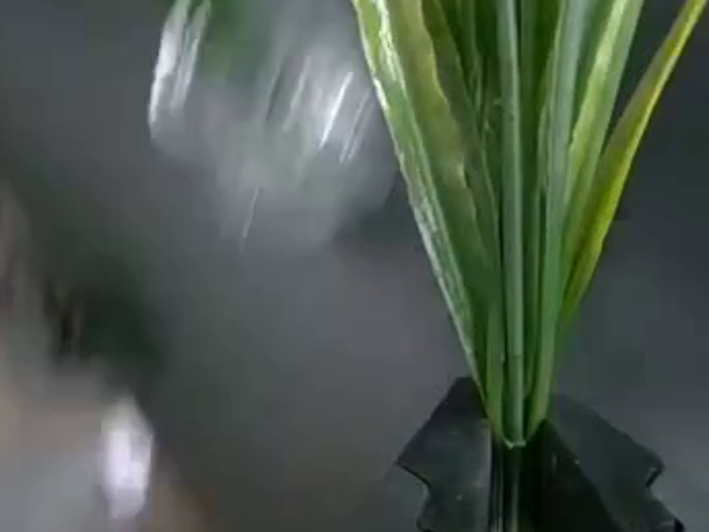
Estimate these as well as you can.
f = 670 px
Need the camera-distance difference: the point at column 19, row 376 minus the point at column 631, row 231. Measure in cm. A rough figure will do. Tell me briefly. 11 cm.
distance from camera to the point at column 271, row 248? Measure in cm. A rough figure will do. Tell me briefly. Estimated at 37 cm.
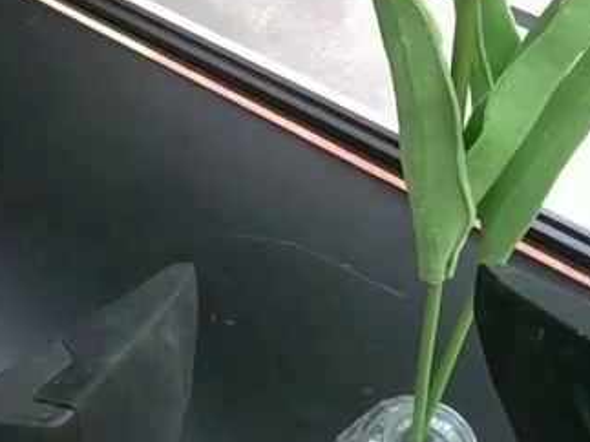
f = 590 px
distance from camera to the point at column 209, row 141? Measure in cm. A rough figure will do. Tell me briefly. Estimated at 42 cm.
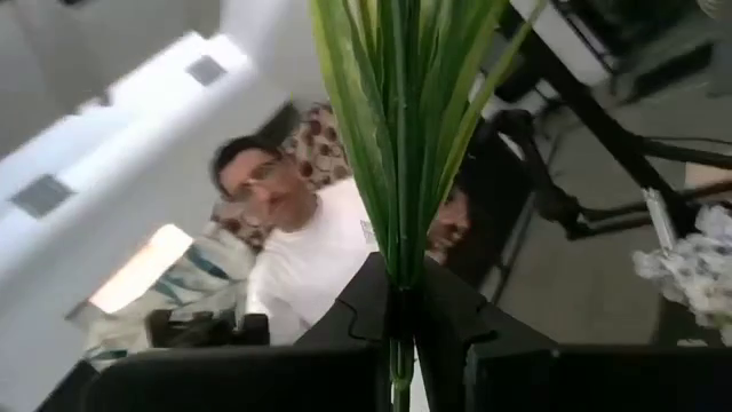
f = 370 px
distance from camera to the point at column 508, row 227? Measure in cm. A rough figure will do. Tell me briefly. Estimated at 269 cm.
